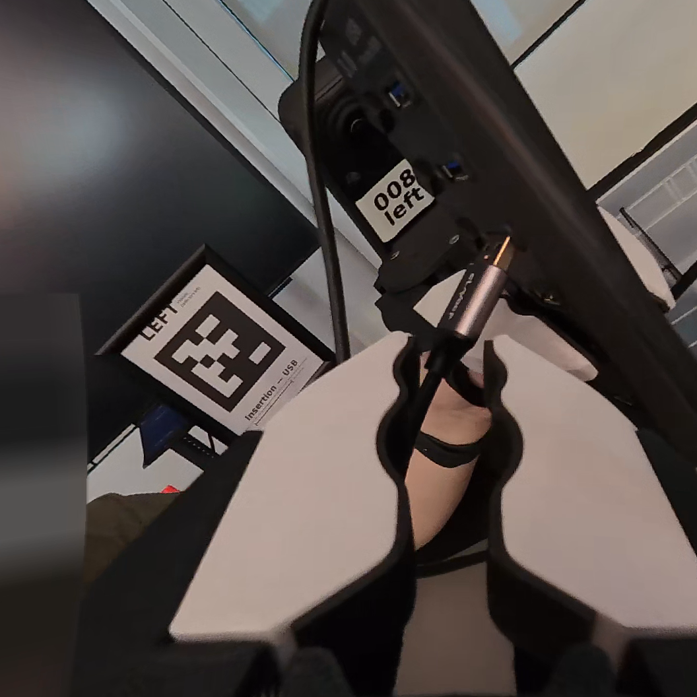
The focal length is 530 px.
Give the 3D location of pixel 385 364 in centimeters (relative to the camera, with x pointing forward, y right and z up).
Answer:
(11.5, 1.0, -0.3)

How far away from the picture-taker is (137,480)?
296.3cm

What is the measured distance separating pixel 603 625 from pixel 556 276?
88mm

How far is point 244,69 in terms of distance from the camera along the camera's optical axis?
2.771 meters

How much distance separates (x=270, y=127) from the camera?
9.021 feet

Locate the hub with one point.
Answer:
[482,175]

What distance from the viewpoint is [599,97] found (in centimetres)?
242.5

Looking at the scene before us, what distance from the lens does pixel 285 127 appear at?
23.1 centimetres

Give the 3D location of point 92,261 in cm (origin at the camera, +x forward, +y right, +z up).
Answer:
(169.3, -68.0, 24.3)

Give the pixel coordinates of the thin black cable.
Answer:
(431,384)

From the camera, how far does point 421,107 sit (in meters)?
0.127

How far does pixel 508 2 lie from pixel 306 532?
2943mm

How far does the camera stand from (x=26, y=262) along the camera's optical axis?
5.693ft

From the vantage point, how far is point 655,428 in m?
0.149

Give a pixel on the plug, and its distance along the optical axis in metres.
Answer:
(475,284), 0.135 metres
